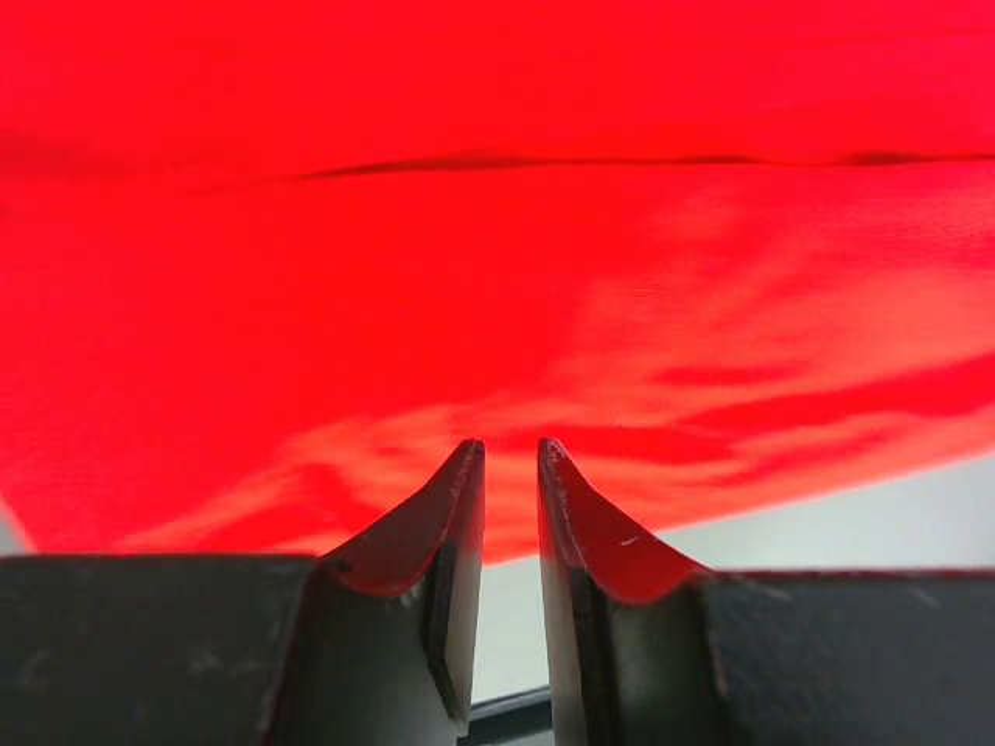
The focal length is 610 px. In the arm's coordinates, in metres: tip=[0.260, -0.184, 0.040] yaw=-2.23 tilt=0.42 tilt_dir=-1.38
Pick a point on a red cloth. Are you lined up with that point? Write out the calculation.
Red cloth: at (498, 233)
Where the gripper would land: (485, 397)
Gap right in the picture ≈ 0.003 m
Gap up in the picture ≈ 0.048 m
Picture right, in the arm's axes = (cos(yaw), sin(yaw)) = (cos(-2.23), sin(-2.23)) = (-0.612, -0.790)
Picture up, in the arm's axes = (-sin(yaw), cos(yaw)) = (0.790, -0.612)
Move = gap right × picture right + gap up × picture up = 0.003 × (-0.612, -0.790) + 0.048 × (0.790, -0.612) = (0.036, -0.032) m
Target = tip + move = (0.260, -0.184) + (0.036, -0.032) = (0.296, -0.216) m
Distance to move = √(0.036² + (-0.032)²) = 0.048 m
Lined up (within 0.02 m)? 0.048 ≥ 0.02, so no
